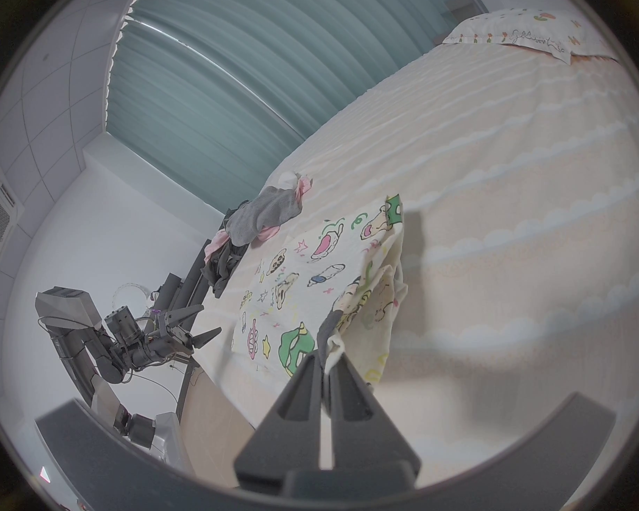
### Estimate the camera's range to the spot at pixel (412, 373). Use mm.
110

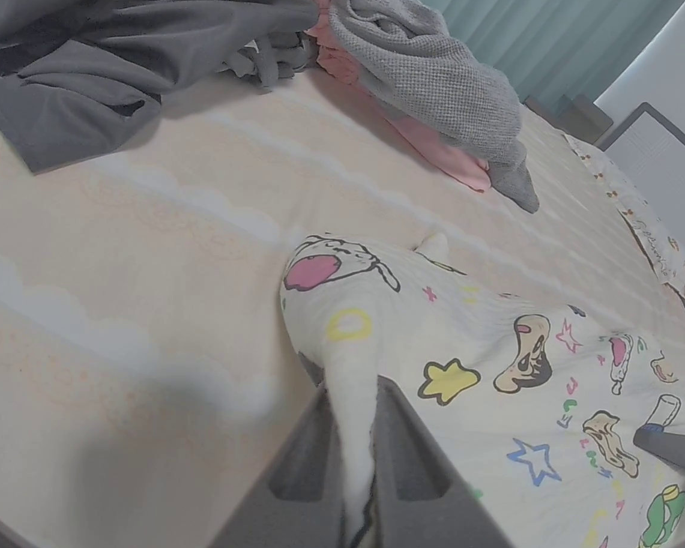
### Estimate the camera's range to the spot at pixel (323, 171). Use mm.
201

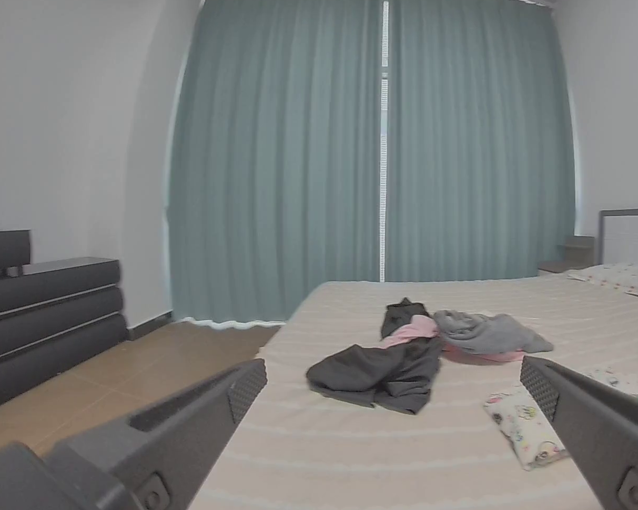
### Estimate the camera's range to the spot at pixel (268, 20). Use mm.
1818

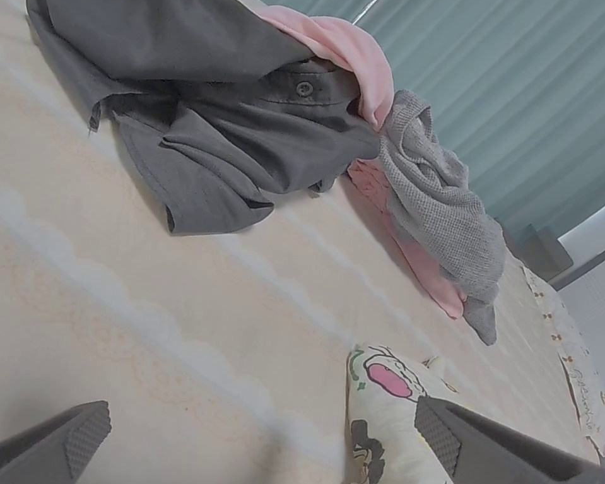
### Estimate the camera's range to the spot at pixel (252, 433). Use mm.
129

